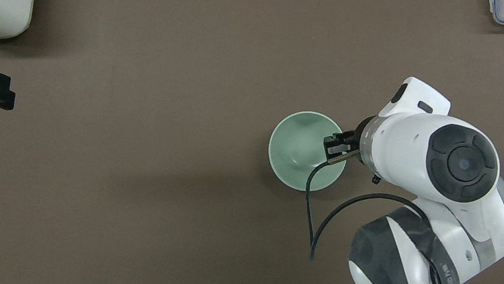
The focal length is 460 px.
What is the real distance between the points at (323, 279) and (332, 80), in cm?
35.9
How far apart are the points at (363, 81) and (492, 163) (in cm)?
45.7
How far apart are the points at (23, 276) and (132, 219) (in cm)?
21.1
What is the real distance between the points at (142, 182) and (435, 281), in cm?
58.9
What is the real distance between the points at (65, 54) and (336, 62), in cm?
51.4
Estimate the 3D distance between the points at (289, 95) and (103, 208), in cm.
39.5
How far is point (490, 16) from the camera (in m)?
0.877
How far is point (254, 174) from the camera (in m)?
0.845
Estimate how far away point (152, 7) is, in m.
0.881
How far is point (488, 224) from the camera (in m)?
0.444
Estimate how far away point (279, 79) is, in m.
0.869
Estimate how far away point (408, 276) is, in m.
0.435
